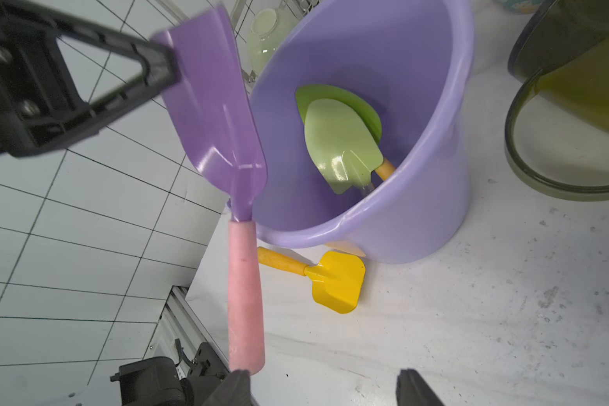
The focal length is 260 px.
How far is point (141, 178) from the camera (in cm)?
52.4
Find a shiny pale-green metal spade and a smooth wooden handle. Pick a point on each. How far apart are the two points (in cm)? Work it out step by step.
Shiny pale-green metal spade: at (343, 148), depth ≈ 28.5 cm
Smooth wooden handle: at (273, 259), depth ≈ 40.4 cm
Gap in the image plane ≈ 15.7 cm
Depth gap = 40.4 - 28.5 = 11.9 cm
Distance = √(gap in the image plane² + depth gap²) = √(15.7² + 11.9²) = 19.7 cm
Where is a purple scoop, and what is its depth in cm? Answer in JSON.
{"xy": [208, 100], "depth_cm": 14.7}
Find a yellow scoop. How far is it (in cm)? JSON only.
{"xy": [338, 275], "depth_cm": 34.8}
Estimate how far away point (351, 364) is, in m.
0.311
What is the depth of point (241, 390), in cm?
8.6
